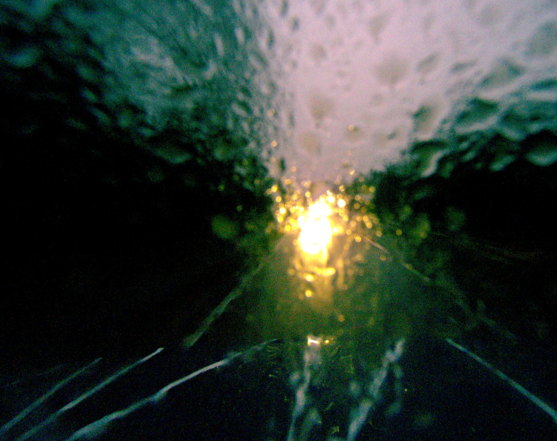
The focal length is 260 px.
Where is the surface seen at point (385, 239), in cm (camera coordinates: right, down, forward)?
(478, 87, 1118)

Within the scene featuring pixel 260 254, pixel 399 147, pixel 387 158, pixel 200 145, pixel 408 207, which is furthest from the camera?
pixel 387 158

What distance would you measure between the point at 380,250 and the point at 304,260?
3.04 meters

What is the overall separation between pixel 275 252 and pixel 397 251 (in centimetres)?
431

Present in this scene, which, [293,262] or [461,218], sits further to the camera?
[461,218]

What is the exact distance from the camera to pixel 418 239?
34.8 feet

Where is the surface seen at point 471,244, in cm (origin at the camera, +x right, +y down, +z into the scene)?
(708, 91, 876)

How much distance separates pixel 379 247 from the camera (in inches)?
373

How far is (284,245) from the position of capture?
35.9 ft

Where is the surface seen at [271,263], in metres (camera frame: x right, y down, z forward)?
(-0.20, 1.29, 8.09)

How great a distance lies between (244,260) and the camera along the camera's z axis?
27.9 feet

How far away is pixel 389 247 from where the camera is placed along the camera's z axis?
919cm

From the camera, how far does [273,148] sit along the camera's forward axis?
18249mm

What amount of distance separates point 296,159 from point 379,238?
10.1m

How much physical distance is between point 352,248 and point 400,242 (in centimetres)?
240

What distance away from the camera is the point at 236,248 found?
11300 mm

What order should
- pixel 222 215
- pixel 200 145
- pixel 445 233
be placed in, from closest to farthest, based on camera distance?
1. pixel 445 233
2. pixel 200 145
3. pixel 222 215

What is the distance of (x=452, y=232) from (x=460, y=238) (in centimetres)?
270

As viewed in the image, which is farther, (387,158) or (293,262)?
(387,158)

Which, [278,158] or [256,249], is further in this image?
[278,158]

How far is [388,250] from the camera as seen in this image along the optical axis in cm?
858

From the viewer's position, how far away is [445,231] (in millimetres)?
13240

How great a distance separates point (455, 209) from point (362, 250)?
1514 cm
